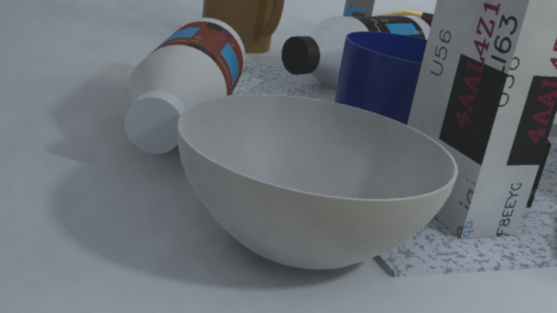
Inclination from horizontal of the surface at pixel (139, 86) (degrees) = 62 degrees
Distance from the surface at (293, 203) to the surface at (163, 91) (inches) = 5.1 in
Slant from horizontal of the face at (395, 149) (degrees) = 71 degrees
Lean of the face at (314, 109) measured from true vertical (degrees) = 6 degrees
